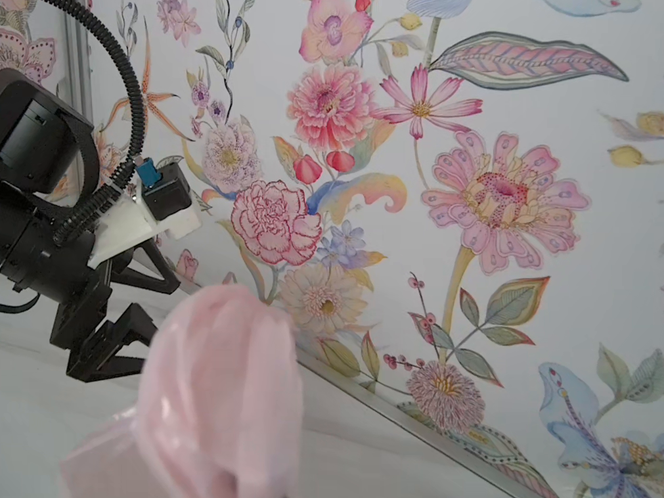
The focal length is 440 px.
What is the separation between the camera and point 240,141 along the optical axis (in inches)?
25.37

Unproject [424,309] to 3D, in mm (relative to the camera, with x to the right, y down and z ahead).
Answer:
(109, 68, 612)

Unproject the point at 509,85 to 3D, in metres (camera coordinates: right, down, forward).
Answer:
(0.172, -0.156, 0.474)

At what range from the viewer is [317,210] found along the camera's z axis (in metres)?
0.630

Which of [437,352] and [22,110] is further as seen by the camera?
[437,352]

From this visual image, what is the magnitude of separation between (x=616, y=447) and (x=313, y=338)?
0.358m

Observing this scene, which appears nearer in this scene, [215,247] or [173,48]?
[173,48]

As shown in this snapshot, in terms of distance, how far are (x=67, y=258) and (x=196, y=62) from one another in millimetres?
432

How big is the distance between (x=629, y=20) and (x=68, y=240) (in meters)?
0.489

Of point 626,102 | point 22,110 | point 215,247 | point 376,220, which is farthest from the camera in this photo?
point 215,247

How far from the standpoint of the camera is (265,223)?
67.6cm

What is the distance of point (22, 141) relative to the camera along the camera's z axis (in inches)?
9.76

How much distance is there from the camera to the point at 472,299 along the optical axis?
58.2 centimetres

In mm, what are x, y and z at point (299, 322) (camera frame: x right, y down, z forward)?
(-57, 104, 708)

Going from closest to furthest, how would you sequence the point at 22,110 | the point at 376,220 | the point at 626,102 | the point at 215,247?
the point at 22,110, the point at 626,102, the point at 376,220, the point at 215,247

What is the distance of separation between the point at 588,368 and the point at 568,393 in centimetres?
3.9

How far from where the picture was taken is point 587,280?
20.37 inches

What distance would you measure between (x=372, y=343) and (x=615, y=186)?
1.089 ft

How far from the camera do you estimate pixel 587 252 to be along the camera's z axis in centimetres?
50.7

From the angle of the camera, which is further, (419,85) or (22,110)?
(419,85)

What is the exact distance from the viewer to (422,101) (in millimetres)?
515

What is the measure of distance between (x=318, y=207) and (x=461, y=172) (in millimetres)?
191

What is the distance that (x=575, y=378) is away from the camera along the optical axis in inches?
22.18
